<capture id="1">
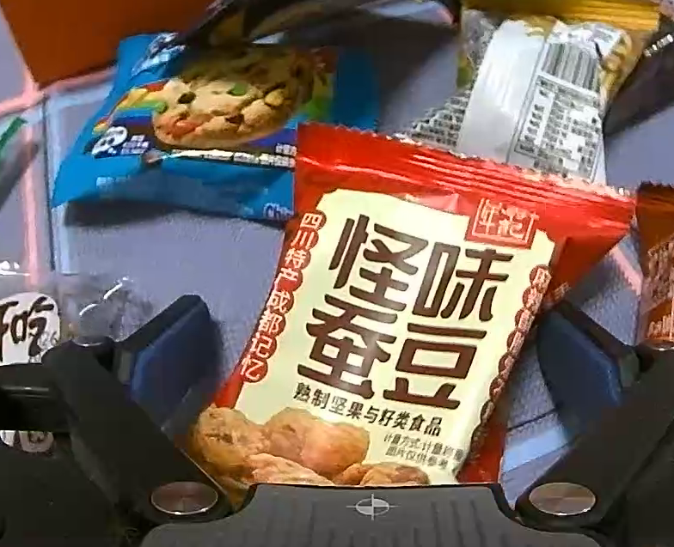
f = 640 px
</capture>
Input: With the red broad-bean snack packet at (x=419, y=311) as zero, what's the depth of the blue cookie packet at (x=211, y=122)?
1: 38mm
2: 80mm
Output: 1: 38mm
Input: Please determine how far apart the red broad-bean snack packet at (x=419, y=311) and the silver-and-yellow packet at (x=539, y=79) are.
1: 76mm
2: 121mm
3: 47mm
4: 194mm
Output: 1: 76mm
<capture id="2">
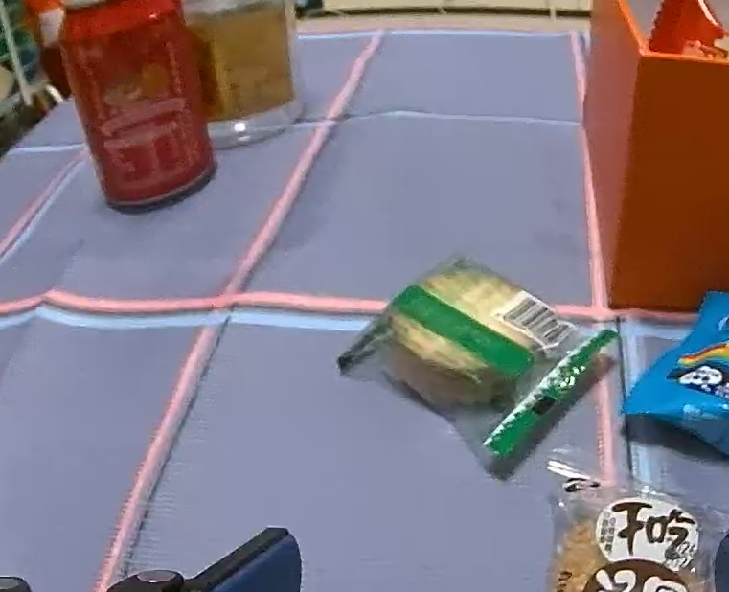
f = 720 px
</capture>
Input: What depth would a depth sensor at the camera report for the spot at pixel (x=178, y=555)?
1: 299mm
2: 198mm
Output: 2: 198mm
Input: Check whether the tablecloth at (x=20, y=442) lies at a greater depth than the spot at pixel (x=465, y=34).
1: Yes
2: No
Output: 2: No
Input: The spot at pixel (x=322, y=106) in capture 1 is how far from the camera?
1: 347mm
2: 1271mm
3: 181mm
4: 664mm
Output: 3: 181mm
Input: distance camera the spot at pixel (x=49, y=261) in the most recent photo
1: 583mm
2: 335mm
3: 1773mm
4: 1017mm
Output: 2: 335mm
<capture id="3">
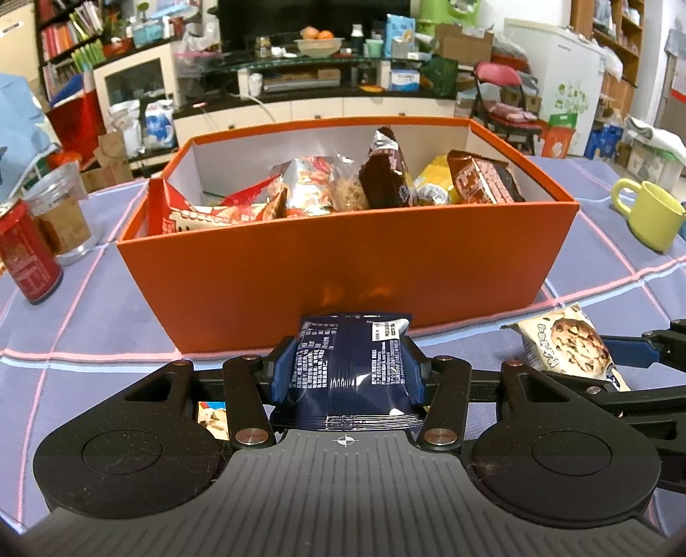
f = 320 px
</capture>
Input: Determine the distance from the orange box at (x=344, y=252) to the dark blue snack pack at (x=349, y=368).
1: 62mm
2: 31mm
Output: 1: 62mm
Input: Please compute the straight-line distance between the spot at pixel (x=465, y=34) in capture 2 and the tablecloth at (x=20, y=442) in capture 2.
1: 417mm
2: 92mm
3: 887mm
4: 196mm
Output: 1: 417mm
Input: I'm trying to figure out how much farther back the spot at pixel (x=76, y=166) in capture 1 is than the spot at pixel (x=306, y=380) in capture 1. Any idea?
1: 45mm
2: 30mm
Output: 1: 45mm
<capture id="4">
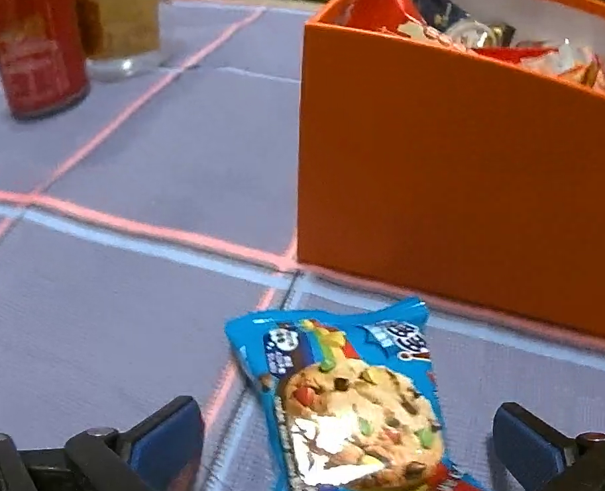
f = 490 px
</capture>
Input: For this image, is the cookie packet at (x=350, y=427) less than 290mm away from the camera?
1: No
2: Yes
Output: 2: Yes
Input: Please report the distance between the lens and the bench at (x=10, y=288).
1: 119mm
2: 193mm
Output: 2: 193mm
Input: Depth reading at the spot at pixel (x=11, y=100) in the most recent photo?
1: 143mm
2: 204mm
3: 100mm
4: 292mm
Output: 4: 292mm
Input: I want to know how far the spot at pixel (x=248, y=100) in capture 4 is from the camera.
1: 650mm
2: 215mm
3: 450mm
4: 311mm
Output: 4: 311mm
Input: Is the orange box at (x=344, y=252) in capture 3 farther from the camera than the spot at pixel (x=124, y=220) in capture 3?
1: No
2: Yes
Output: 1: No
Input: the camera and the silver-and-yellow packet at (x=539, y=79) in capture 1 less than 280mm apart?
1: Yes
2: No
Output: 1: Yes
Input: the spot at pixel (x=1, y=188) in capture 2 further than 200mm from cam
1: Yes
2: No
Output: 1: Yes
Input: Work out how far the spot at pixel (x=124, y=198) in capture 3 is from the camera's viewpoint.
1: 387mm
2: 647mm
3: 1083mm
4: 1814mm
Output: 1: 387mm
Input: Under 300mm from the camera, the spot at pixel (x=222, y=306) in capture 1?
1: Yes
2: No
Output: 1: Yes
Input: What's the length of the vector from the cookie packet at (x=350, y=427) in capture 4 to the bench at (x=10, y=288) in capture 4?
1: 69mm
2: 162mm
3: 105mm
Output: 2: 162mm
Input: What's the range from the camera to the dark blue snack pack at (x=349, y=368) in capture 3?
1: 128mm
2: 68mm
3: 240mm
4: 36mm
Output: 1: 128mm
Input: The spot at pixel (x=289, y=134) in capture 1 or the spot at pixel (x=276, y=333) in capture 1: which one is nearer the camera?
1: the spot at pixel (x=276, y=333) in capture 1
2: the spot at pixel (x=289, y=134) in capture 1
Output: 1: the spot at pixel (x=276, y=333) in capture 1
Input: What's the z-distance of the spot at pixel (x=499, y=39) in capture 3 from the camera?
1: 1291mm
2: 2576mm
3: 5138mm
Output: 1: 1291mm
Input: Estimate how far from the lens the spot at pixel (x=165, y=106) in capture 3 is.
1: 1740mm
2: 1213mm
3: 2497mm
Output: 2: 1213mm
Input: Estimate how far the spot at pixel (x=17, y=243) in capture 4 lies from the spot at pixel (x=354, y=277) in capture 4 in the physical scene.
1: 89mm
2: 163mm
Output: 2: 163mm
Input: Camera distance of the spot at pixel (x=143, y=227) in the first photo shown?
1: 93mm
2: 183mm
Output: 2: 183mm
